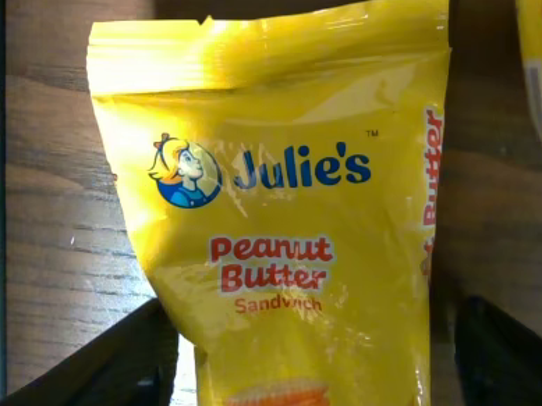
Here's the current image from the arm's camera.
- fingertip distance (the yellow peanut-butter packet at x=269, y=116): 1.9in
